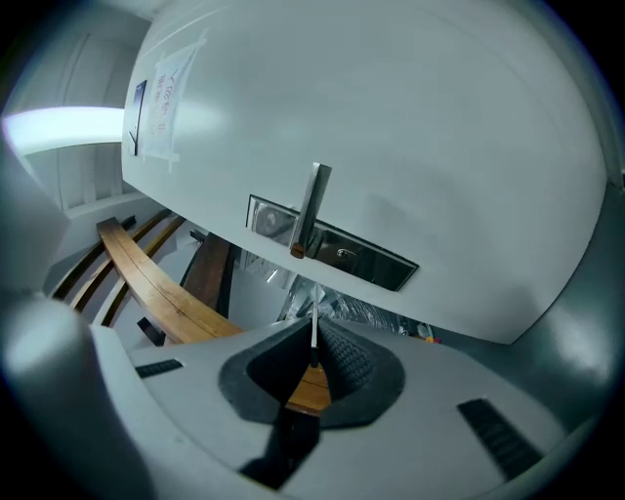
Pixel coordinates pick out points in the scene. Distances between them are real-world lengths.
How distant is the point at (208,249) from the point at (200,332)? 77 cm
Say the depth of the point at (271,229). 27 cm
What's farther from the viewpoint: the point at (200,332) or the point at (208,249)? the point at (208,249)
